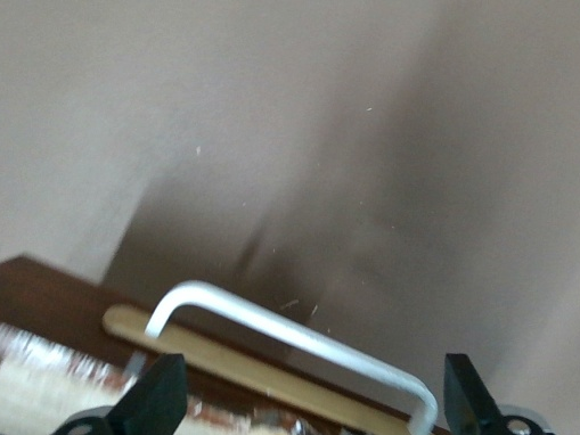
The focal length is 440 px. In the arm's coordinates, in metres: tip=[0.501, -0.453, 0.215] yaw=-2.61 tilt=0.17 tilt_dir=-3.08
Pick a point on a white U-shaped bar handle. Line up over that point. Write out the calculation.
White U-shaped bar handle: pixel (198, 294)
Spot straight below the gripper: (290, 237)
Error right in the image ≈ -0.051 m
Error up in the image ≈ 0.010 m, after correcting for the viewing angle (in raw pixels, the point is below the landing spot)
Image right, in the arm's axes = (cos(yaw), sin(yaw)) = (cos(-2.61), sin(-2.61)) = (-0.862, -0.507)
Image up, in the arm's axes = (-sin(yaw), cos(yaw)) = (0.507, -0.862)
Move = error right * image right + error up * image up = -0.051 * (-0.862, -0.507) + 0.010 * (0.507, -0.862) = (0.049, 0.017) m
Target = tip + move = (0.501, -0.453) + (0.049, 0.017) = (0.550, -0.436) m
Distance to move = sqrt(0.049^2 + 0.017^2) = 0.052 m
Already lined up (within 0.02 m)? 0.052 >= 0.02, so no
